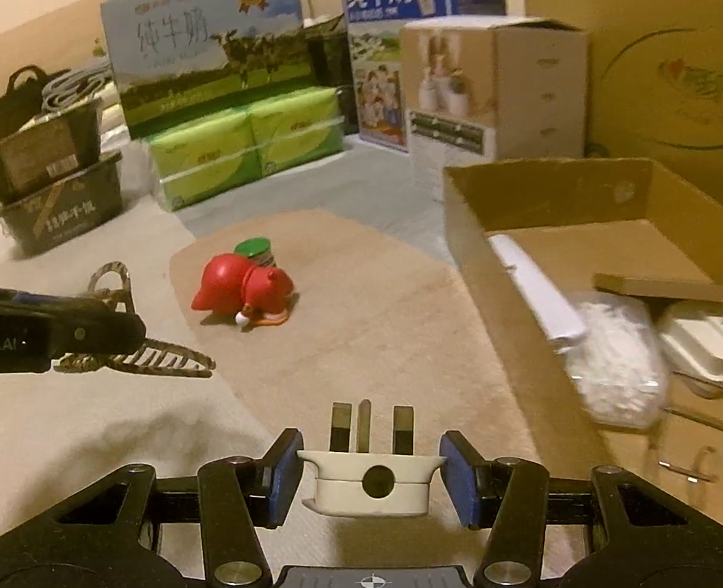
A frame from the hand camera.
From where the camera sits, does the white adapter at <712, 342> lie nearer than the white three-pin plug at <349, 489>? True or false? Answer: False
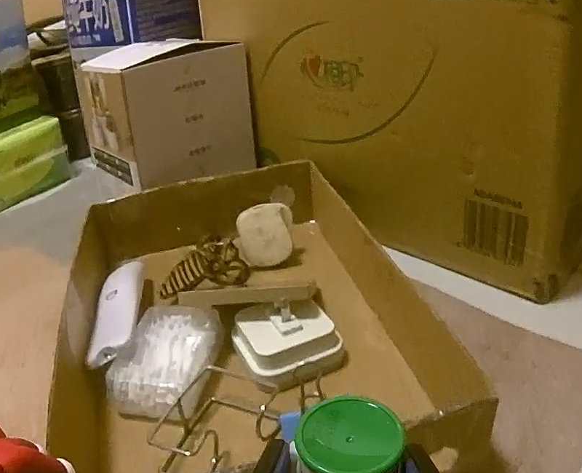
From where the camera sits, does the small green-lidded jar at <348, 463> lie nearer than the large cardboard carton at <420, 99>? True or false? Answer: True
